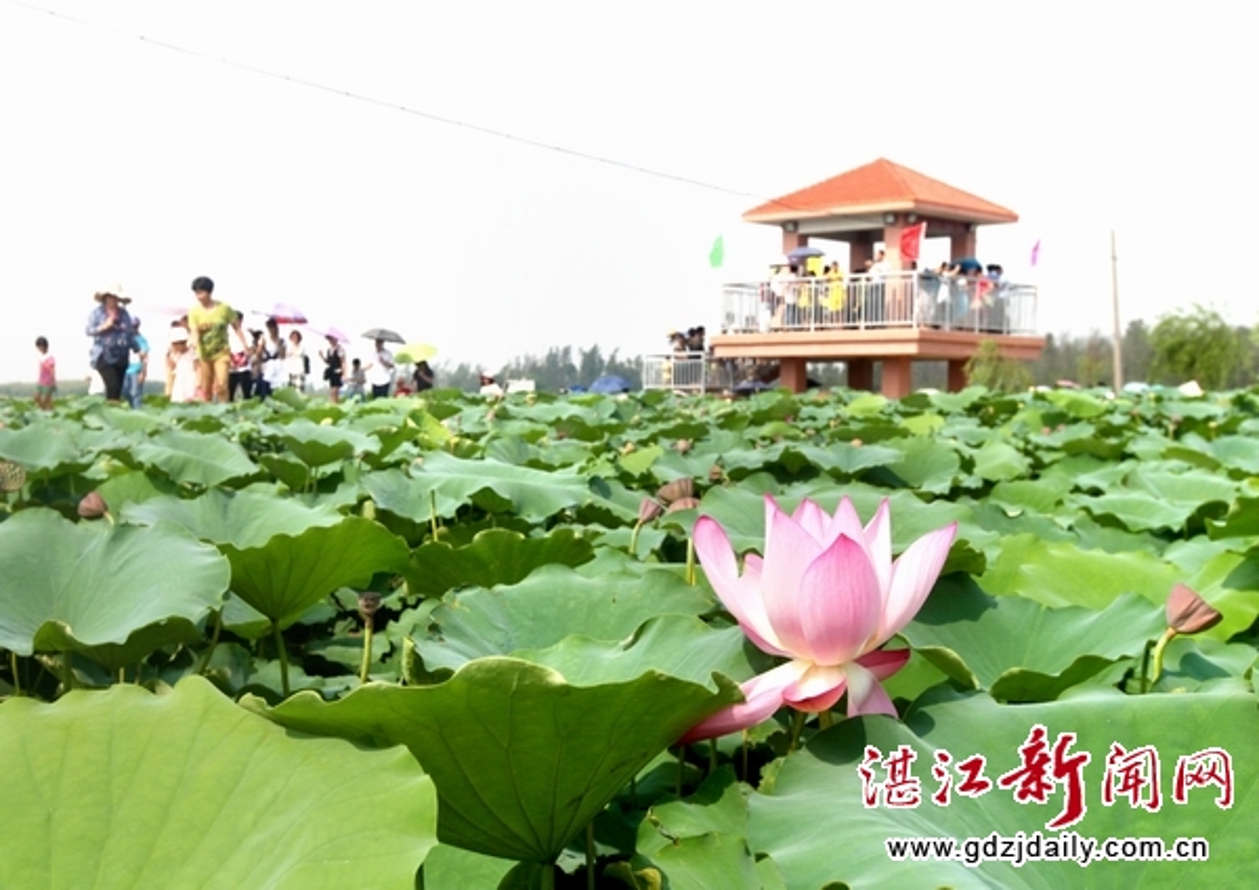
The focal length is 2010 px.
Camera distance of the pink lotus flower at (819, 607)?
(a) 2.48 metres
(b) 1.38 metres
(c) 0.77 metres
(d) 0.43 metres
Answer: b
what is distance of the large round lotus leaf at (515, 746) to the camera
(a) 2.22 metres
(b) 1.37 metres
Answer: b
Find the real distance, not the image one, between the large round lotus leaf at (515, 746) and the pink lotus flower at (819, 607).
(a) 0.50 metres
(b) 0.23 metres
Answer: b
Depth of the point at (198, 704) from the viewer?
(a) 2.86 metres
(b) 1.36 metres
(c) 6.02 metres
Answer: b
Where along the depth axis is the point at (1006, 620), counting from the camera?
(a) 1.47 metres
(b) 2.18 metres
Answer: a
Estimate, in the real 3D scene, the distance from the point at (57, 580) to the point at (445, 567).
(a) 0.29 metres
(b) 0.41 metres
Answer: a
Camera-to-point at (445, 567) range?
(a) 2.22 metres
(b) 1.53 metres
Answer: b
the depth at the point at (57, 580)?
(a) 5.19 metres
(b) 1.50 metres
(c) 0.81 metres
(d) 2.79 metres
Answer: b
